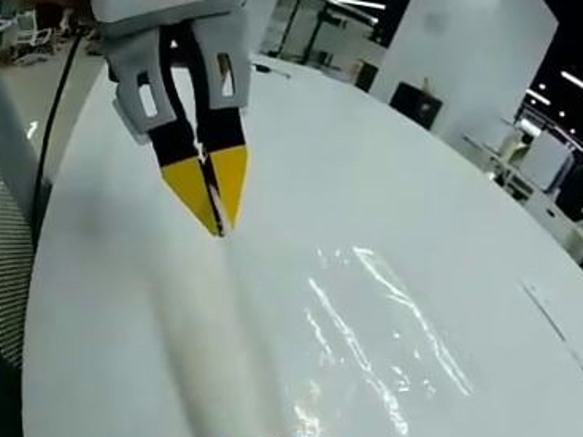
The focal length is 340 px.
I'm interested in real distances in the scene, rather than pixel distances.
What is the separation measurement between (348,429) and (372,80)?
3.352m

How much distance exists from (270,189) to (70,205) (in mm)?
204

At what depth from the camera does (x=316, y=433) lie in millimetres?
155

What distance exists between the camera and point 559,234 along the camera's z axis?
5.305 ft

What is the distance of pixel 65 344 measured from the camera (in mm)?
147

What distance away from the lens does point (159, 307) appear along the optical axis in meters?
0.191

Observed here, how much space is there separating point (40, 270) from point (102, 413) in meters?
0.112

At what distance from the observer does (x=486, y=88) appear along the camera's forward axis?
2.161 metres

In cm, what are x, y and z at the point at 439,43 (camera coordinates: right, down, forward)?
(116.2, -145.6, 226.2)

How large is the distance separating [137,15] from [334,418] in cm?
24.4

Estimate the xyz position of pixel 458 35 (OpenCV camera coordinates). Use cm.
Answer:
(126.4, -147.6, 210.2)

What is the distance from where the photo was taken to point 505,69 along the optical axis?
2.085 m

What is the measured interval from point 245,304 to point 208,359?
5.2cm

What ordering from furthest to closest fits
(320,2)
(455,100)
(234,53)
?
(320,2)
(455,100)
(234,53)

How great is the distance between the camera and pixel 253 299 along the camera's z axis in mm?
224

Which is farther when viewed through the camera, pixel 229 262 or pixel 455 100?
pixel 455 100

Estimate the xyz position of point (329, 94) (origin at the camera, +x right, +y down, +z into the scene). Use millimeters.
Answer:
(126, -419, 1070)

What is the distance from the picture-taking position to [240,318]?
206mm

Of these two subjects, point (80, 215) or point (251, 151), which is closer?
point (80, 215)

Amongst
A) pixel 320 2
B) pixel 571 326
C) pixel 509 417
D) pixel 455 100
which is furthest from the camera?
pixel 320 2

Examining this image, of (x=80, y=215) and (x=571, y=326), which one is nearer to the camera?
(x=80, y=215)

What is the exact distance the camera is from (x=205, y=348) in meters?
0.179

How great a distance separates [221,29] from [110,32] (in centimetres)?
6.1
